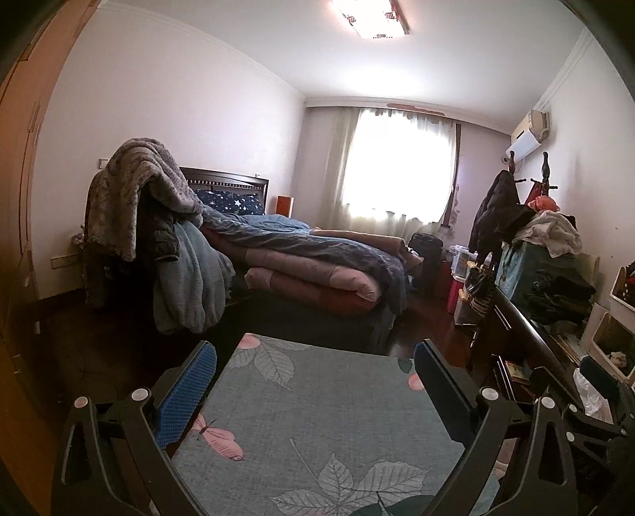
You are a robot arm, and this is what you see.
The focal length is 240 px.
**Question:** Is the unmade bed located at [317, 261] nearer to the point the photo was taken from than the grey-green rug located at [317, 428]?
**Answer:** no

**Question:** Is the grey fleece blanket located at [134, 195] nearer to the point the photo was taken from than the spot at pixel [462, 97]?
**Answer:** yes

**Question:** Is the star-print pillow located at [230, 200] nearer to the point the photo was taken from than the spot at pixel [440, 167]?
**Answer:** yes

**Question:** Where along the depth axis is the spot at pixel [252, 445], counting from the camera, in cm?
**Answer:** roughly 32.3 centimeters

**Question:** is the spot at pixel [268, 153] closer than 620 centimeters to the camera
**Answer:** yes

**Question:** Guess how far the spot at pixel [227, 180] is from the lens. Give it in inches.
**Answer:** roughly 99.0 inches

